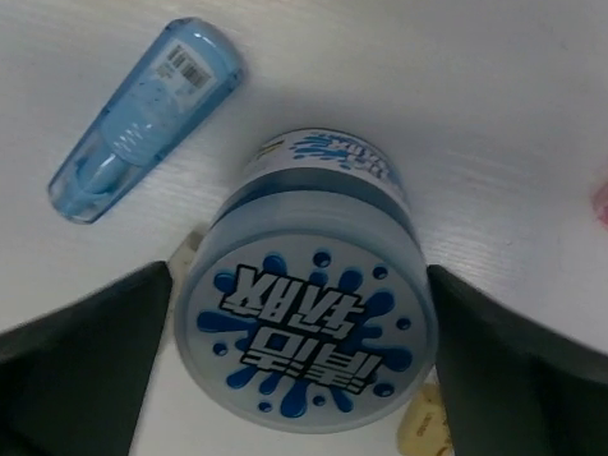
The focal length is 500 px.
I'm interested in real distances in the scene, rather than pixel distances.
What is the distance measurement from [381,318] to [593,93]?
0.344 ft

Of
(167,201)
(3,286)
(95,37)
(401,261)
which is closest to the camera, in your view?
(401,261)

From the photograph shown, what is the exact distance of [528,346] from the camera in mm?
85

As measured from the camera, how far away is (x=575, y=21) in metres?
0.14

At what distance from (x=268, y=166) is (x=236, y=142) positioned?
38 millimetres

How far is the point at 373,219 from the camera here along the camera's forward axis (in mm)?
115

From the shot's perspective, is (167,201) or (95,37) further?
(167,201)

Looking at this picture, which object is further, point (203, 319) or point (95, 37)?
point (95, 37)

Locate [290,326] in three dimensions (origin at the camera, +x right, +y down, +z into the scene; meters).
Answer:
(-0.003, 0.023, 0.118)

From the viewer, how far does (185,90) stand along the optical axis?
5.95 inches

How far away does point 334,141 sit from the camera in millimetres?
151

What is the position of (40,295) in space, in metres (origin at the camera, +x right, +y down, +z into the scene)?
(-0.108, 0.028, 0.208)

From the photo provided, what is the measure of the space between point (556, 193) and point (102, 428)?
15.5 cm

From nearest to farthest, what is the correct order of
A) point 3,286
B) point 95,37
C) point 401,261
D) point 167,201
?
point 401,261 < point 95,37 < point 167,201 < point 3,286

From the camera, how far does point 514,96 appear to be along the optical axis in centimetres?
15.7

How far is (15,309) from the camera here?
0.21m

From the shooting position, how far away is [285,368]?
0.405ft

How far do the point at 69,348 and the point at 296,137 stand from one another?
91 mm

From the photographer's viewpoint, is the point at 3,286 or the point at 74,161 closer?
the point at 74,161

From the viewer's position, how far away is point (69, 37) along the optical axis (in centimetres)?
15.8

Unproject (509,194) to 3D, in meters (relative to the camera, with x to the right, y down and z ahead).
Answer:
(0.071, -0.012, 0.172)

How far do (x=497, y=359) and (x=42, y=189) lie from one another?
16.6cm

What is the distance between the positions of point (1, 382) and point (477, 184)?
0.15 m
